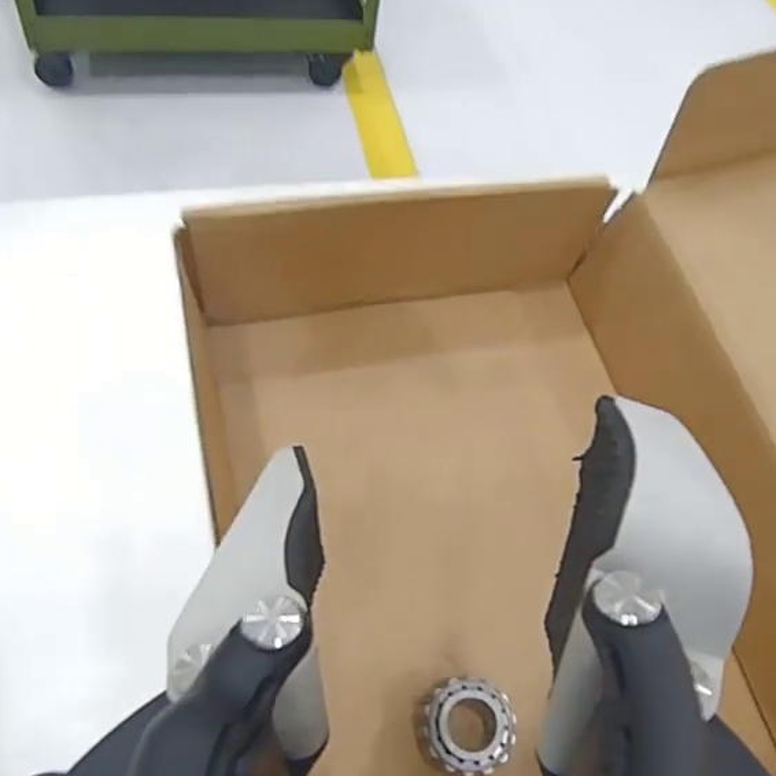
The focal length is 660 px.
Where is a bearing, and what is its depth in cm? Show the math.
Pixel: (469, 730)
Edge pixels: (417, 728), (516, 728)
Size in pixels = 516 - 417 = 99 px
True size: about 3.7 cm
Depth = focal length * true size / size in pixels = 660 * 3.7 / 99 = 24.7 cm
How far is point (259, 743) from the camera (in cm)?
7.9
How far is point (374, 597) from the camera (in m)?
0.272
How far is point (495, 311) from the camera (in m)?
0.349
